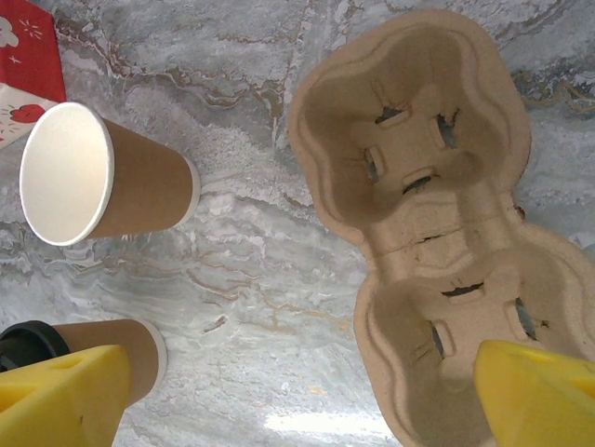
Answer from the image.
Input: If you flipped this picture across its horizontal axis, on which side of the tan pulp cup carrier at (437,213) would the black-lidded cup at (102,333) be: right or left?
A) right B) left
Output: B
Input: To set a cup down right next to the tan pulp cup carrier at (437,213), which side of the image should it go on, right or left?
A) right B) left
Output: A
